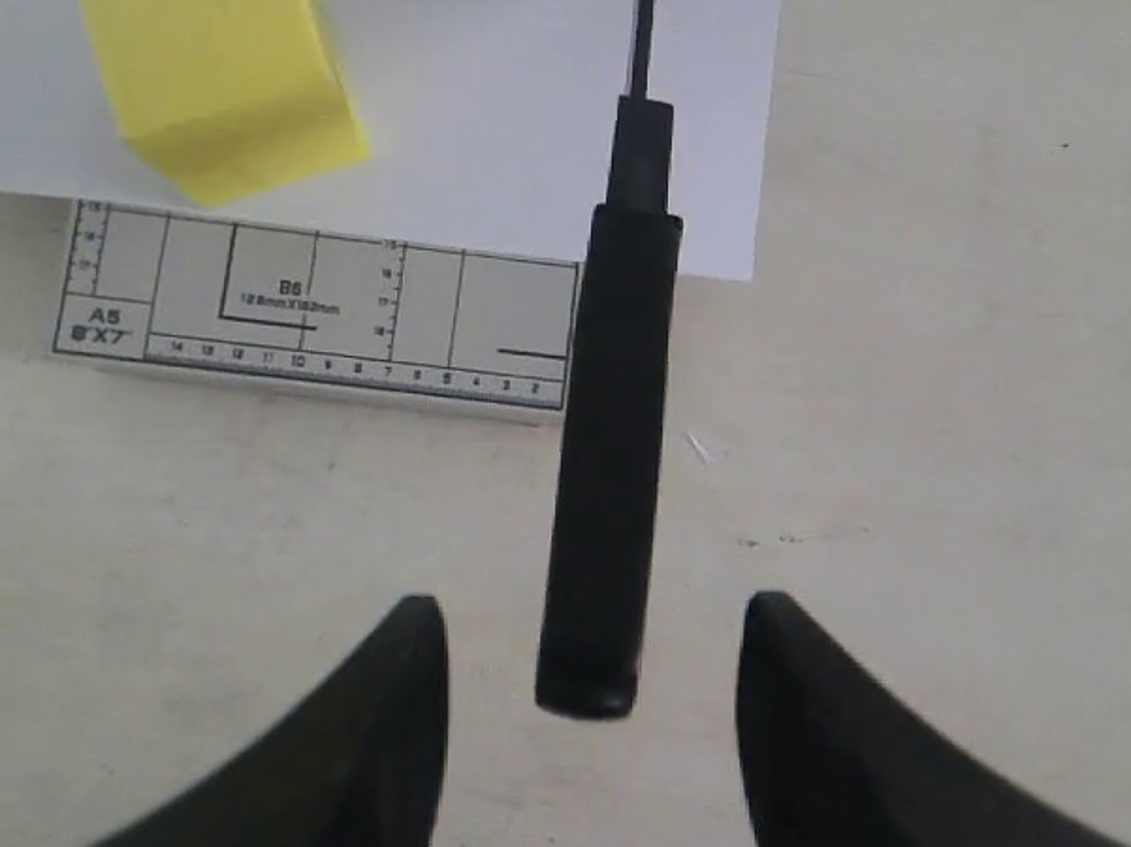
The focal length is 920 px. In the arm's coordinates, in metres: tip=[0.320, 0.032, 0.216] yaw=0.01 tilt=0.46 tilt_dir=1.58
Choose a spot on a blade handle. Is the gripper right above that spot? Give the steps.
Blade handle: at (614, 473)
Going straight down, the gripper lands at: (590, 619)
Error right in the image ≈ 0.004 m
Error up in the image ≈ 0.026 m
Image right, in the arm's axes = (cos(yaw), sin(yaw)) = (cos(0.01), sin(0.01)) = (1.000, 0.010)
Image up, in the arm's axes = (-sin(yaw), cos(yaw)) = (-0.010, 1.000)
Move = error right × image right + error up × image up = 0.004 × (1.000, 0.010) + 0.026 × (-0.010, 1.000) = (0.004, 0.026) m
Goal = tip + move = (0.320, 0.032) + (0.004, 0.026) = (0.324, 0.058) m
Distance to move = √(0.004² + 0.026²) = 0.026 m
Lined up (within 0.02 m)? 0.026 ≥ 0.02, so no
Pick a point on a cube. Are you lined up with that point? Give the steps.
Cube: at (228, 83)
Going straight down, the gripper lands at: (590, 619)
Error right in the image ≈ -0.103 m
Error up in the image ≈ 0.137 m
Image right, in the arm's axes = (cos(yaw), sin(yaw)) = (cos(0.01), sin(0.01)) = (1.000, 0.010)
Image up, in the arm's axes = (-sin(yaw), cos(yaw)) = (-0.010, 1.000)
Move = error right × image right + error up × image up = -0.103 × (1.000, 0.010) + 0.137 × (-0.010, 1.000) = (-0.104, 0.136) m
Goal = tip + move = (0.320, 0.032) + (-0.104, 0.136) = (0.216, 0.168) m
Distance to move = √((-0.104)² + 0.136²) = 0.171 m
Lined up (within 0.02 m)? 0.171 ≥ 0.02, so no
